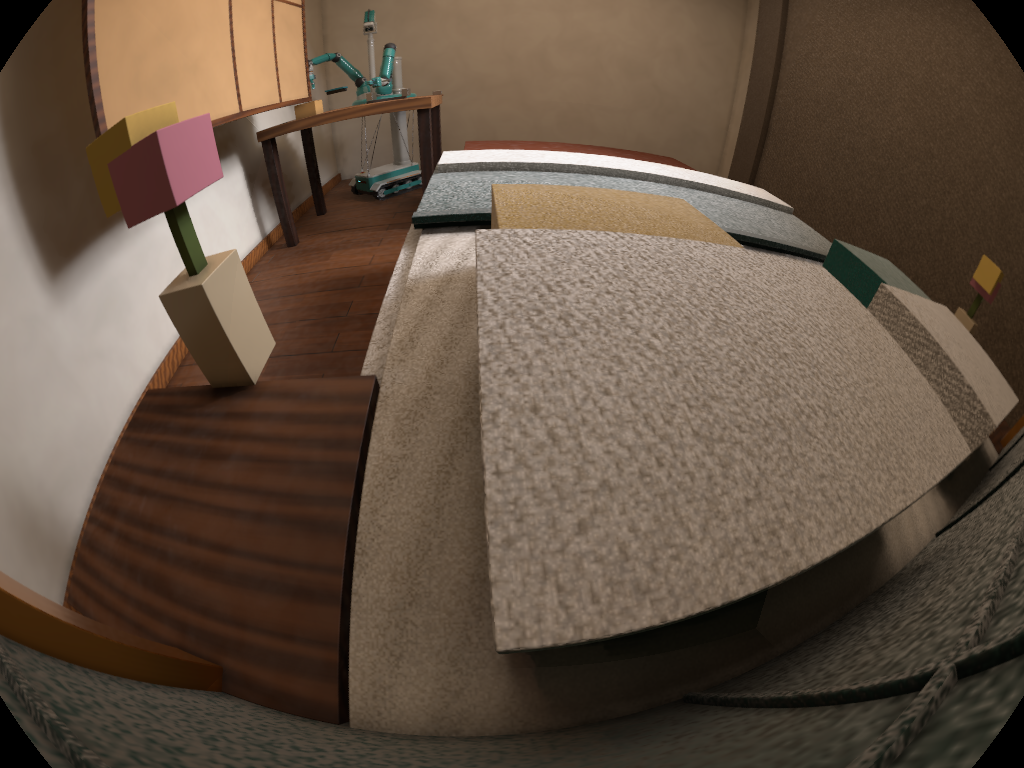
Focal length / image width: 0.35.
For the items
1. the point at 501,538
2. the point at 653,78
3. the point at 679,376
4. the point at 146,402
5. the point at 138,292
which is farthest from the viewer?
the point at 653,78

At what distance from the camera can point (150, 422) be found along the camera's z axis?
0.399 meters

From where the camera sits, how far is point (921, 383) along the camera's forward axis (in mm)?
246

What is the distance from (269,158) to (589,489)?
2.509m

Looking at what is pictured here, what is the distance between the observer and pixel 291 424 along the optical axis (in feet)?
1.388

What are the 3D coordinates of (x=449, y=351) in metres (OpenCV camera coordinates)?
(-0.092, -0.048, 0.527)

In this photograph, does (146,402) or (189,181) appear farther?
(146,402)

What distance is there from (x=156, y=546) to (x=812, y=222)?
3715 mm

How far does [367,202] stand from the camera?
2585 mm

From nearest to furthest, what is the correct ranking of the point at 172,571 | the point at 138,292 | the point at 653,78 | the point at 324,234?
the point at 172,571 < the point at 138,292 < the point at 324,234 < the point at 653,78

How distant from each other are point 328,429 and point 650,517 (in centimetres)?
40.0

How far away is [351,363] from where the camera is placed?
1.261 m

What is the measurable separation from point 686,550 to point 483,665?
0.735 feet

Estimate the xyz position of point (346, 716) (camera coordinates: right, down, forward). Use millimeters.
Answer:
(-156, 313, 211)

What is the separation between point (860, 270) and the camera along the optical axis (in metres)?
0.607

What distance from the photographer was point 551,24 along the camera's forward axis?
2.247 metres

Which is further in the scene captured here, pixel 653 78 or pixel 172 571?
pixel 653 78

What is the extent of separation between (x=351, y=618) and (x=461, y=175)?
4.246 ft

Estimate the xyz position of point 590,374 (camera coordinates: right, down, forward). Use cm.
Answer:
(5.1, -0.6, 23.3)

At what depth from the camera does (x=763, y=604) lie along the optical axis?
0.272 meters

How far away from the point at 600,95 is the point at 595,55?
46.3cm

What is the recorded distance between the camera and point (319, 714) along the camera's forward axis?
196 millimetres

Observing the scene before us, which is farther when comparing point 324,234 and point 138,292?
point 324,234
